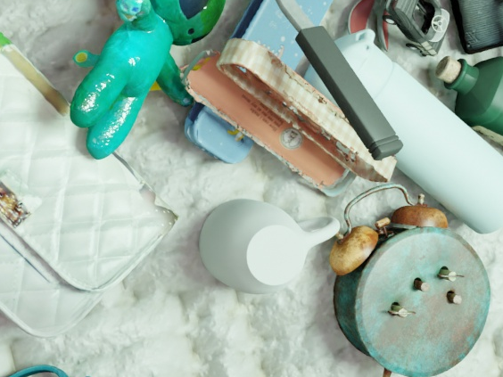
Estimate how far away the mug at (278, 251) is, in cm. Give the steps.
Edges: (200, 230), (339, 229)
Physical size ≈ 10.6 cm
Size in pixels = √((339 − 200)² + (230 − 229)²) = 139 px
Focal length ≈ 820 px
Depth = focal length × physical size / size in pixels = 820 × 10.6 / 139 = 62.5 cm
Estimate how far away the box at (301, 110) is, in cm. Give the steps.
Edges: (206, 52), (377, 182)
Physical size ≈ 16.3 cm
Size in pixels = √((377 − 206)² + (182 − 52)²) = 215 px
Depth = focal length × physical size / size in pixels = 820 × 16.3 / 215 = 62.2 cm
